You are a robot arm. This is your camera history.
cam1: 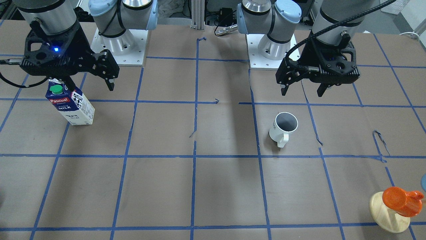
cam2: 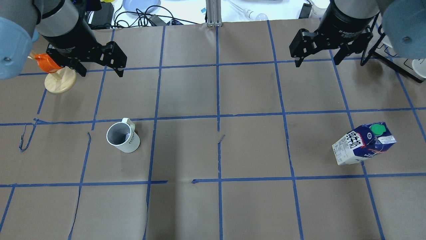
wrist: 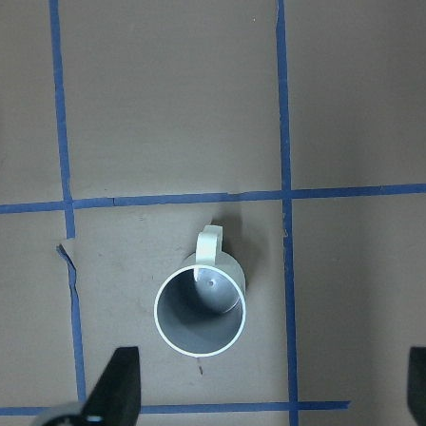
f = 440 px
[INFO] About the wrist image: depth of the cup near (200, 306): 48.5 cm.
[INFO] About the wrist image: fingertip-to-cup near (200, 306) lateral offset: 5.4 cm to the left.
